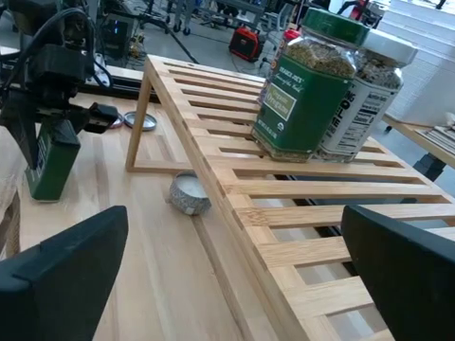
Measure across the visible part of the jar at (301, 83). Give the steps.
Physical span ~ 5.2 cm
Edge pixels: (276, 71), (339, 102)
Span in the image = sqrt((339 - 276)**2 + (102 - 71)**2) = 70 px
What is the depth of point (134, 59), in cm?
297.8
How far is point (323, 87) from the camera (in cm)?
21.6
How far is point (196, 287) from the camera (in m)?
0.330
